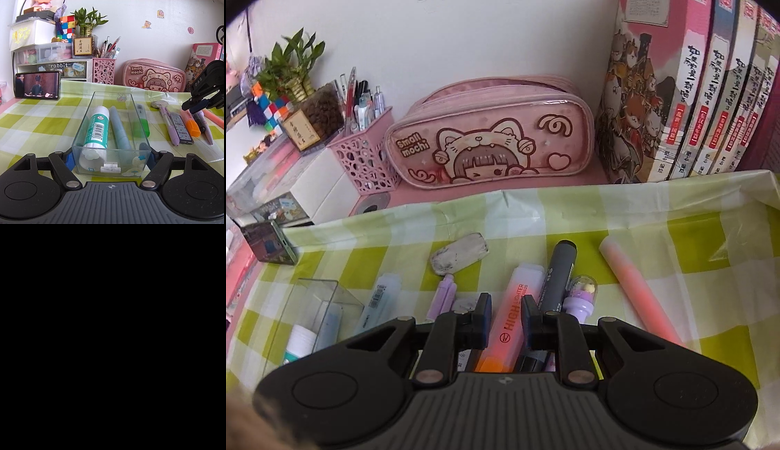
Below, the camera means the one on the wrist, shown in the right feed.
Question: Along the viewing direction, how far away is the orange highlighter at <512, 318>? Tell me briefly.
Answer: It's roughly 16.6 centimeters from the lens.

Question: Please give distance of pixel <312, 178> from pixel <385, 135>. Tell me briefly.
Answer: Estimated: 11.3 centimeters.

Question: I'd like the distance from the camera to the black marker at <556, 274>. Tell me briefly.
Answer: Around 17.8 centimeters.

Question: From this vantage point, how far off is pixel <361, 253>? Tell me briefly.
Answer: I'd estimate 25.8 centimeters.

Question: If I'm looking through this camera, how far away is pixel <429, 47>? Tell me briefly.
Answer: Approximately 23.0 centimeters.

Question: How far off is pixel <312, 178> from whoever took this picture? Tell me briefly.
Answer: I'd say 24.3 centimeters.

